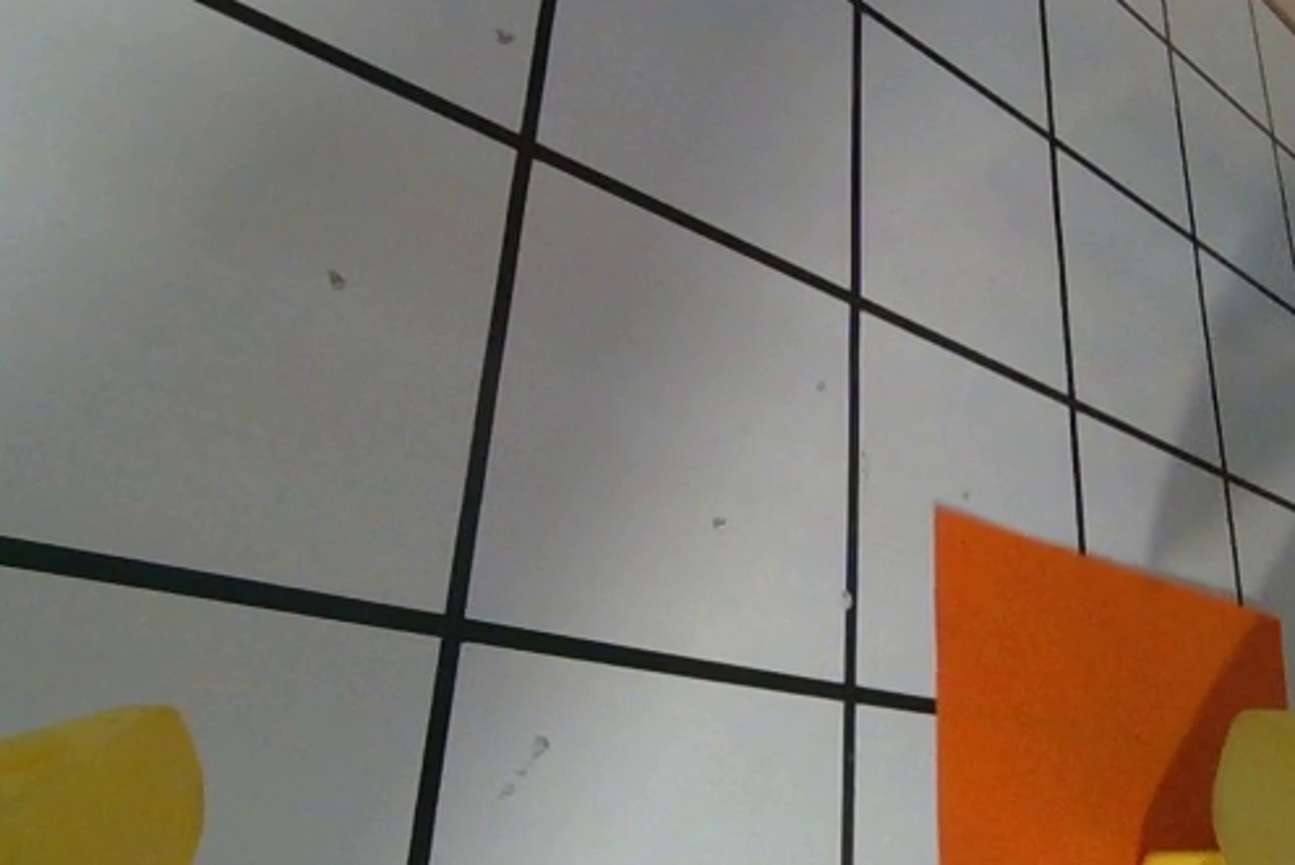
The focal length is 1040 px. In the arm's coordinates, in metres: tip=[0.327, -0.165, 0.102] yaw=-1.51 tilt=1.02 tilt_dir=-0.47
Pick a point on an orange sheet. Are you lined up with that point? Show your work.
Orange sheet: pixel (1097, 680)
Where the gripper would land, going straight down: (319, 765)
Offset right in the image: about 0.223 m
Offset up in the image: about 0.026 m
Image right, in the arm's axes = (cos(yaw), sin(yaw)) = (cos(-1.51), sin(-1.51)) = (0.061, -0.998)
Image up, in the arm's axes = (-sin(yaw), cos(yaw)) = (0.998, 0.061)
Move = offset right * image right + offset up * image up = 0.223 * (0.061, -0.998) + 0.026 * (0.998, 0.061) = (0.040, -0.221) m
New position = tip + move = (0.327, -0.165) + (0.040, -0.221) = (0.367, -0.386) m
Distance to move = sqrt(0.040^2 + (-0.221)^2) = 0.225 m
Lined up (within 0.02 m)? 0.225 >= 0.02, so no
